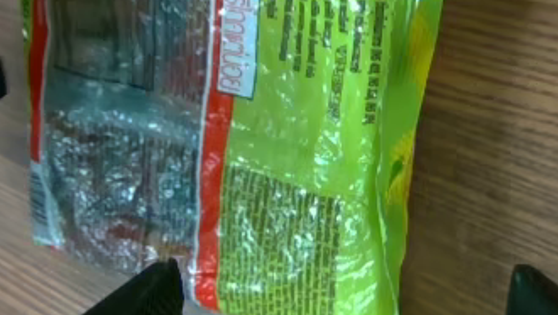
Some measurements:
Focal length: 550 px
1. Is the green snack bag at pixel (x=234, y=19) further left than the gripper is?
yep
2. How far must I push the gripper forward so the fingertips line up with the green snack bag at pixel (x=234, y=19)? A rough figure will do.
around 0.07 m
